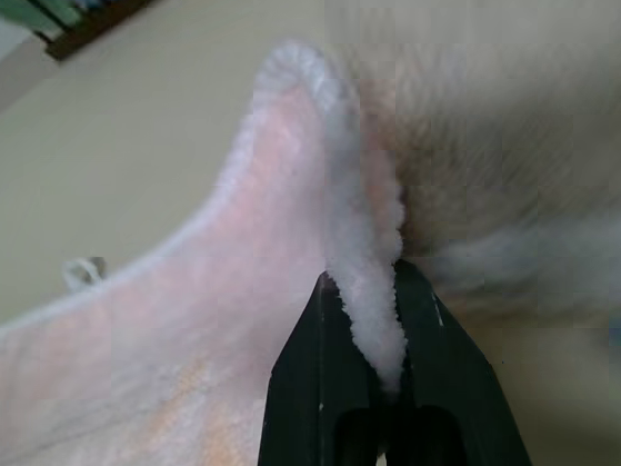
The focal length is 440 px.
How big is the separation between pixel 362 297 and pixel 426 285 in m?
0.01

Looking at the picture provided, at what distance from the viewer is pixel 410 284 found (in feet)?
0.23

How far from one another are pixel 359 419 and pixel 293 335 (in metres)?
0.02

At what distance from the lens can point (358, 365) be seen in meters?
0.06

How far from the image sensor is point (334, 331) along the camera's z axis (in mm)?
67

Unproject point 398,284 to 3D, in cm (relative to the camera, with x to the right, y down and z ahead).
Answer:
(1.4, 0.8, 7.1)

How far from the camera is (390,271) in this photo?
0.236 feet

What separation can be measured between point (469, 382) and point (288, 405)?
1.01 inches

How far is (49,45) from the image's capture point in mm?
520

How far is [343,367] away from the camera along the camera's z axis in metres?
0.06

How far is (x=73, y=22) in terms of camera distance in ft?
1.64

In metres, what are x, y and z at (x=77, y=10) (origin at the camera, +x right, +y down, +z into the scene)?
(-0.257, -0.245, 0.486)

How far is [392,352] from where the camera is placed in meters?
0.07

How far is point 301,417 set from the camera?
5.9 centimetres

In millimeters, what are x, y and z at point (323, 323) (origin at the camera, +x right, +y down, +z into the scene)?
(2, 14, 68)

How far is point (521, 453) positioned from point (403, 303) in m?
0.03
